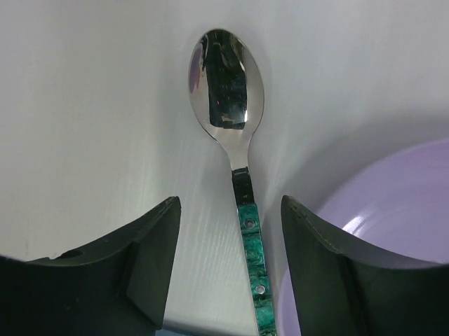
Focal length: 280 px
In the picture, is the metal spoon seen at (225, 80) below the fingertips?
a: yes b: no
b: no
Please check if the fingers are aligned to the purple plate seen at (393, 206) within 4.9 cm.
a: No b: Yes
a: No
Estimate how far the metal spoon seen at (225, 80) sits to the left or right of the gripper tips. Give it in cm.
Left 0.3 cm.
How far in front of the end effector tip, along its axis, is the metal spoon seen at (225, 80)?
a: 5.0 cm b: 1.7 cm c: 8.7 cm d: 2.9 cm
a: 5.0 cm
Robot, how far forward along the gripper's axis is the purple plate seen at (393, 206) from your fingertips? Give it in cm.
1.0 cm.
